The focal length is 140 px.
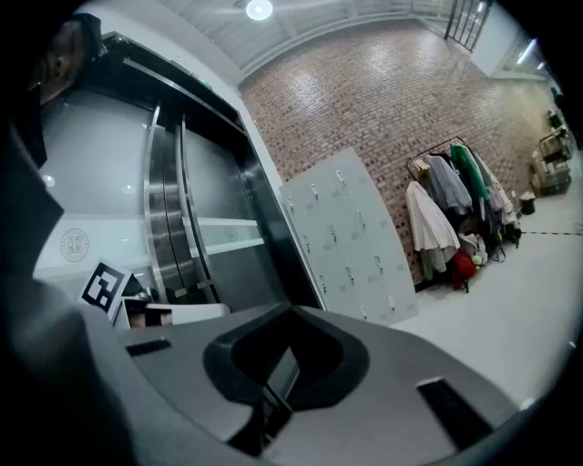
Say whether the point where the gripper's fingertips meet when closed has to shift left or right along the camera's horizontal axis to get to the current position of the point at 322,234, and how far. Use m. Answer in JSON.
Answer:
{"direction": "right", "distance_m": 0.307}

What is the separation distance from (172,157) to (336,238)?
1.486 metres

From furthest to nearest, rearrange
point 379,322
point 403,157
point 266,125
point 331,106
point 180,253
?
1. point 266,125
2. point 331,106
3. point 403,157
4. point 379,322
5. point 180,253

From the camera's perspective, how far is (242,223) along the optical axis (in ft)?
3.764

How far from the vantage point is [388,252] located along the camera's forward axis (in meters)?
1.104

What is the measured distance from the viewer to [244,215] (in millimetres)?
1216

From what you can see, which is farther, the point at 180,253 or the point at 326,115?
the point at 326,115

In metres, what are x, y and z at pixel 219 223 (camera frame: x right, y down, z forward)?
(-0.532, -0.056, 0.937)

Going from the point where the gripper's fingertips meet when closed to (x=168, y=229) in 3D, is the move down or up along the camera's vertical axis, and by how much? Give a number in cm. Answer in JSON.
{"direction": "up", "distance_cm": 5.9}

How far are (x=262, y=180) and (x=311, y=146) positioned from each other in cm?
97.2

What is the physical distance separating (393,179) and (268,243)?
64.44 inches

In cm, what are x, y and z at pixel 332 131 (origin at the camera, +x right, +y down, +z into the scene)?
(56.5, -140.1, 164.2)

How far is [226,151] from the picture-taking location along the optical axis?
1340mm

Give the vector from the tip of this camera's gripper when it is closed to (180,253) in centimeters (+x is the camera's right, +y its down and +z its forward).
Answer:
(-53.5, 5.7, 45.5)

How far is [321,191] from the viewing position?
4.366 feet

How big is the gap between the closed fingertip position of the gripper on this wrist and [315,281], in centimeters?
138.1

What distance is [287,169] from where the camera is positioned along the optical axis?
191.6cm

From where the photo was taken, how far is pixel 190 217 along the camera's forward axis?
2.122 feet

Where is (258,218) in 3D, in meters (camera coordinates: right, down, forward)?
(-0.335, -0.122, 1.347)

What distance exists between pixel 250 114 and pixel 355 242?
3.013 m

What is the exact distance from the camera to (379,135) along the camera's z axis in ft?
4.595

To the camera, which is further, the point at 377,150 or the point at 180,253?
the point at 377,150

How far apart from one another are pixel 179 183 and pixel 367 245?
153.9 centimetres

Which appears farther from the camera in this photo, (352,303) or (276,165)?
(276,165)

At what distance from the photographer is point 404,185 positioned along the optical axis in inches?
52.59

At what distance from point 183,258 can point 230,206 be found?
0.642m

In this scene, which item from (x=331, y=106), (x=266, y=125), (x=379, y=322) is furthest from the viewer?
(x=266, y=125)
